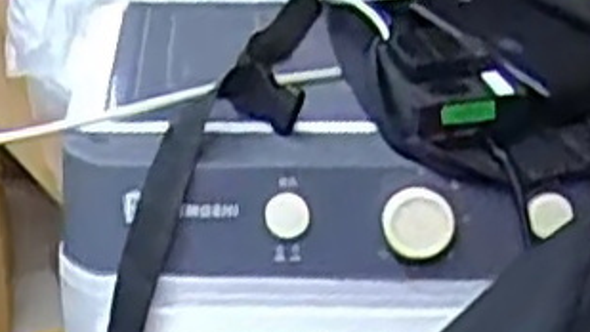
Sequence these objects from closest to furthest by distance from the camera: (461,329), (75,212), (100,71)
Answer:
(461,329) < (75,212) < (100,71)

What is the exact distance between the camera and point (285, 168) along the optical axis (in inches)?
28.03

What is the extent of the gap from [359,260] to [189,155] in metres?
0.116

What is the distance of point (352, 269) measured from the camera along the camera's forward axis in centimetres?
72.2

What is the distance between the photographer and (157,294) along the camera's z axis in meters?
0.706

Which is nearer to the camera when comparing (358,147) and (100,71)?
(358,147)

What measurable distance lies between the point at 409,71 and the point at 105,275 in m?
0.210

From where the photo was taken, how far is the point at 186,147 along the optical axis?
2.375 ft

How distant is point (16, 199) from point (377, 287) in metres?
1.151

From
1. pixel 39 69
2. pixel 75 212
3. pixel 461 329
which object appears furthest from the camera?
pixel 39 69

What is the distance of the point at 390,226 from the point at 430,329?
0.254 feet

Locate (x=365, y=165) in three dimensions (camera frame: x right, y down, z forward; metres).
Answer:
(0.040, 0.000, 0.718)

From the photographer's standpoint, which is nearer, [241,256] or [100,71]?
[241,256]

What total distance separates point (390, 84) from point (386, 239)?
0.088 m

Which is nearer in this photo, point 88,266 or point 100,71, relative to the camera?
point 88,266

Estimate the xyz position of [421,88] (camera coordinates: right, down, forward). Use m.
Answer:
(0.071, -0.044, 0.707)

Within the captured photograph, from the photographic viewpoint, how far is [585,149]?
71.2cm

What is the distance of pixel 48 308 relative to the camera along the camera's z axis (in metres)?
1.955

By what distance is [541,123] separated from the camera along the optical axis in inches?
28.78

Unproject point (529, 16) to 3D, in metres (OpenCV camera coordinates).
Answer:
(0.150, -0.096, 0.812)

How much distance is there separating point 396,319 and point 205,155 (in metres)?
0.148

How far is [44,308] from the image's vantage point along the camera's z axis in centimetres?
195.1

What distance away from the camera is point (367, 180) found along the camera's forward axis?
71.1 centimetres
